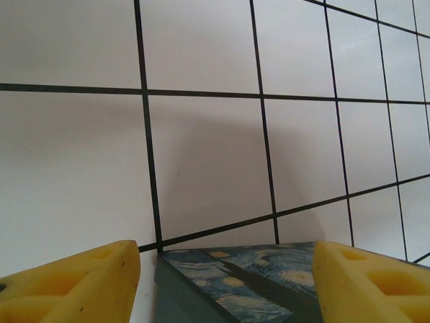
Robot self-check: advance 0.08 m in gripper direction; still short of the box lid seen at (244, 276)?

No.

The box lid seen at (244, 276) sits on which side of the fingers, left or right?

Right.

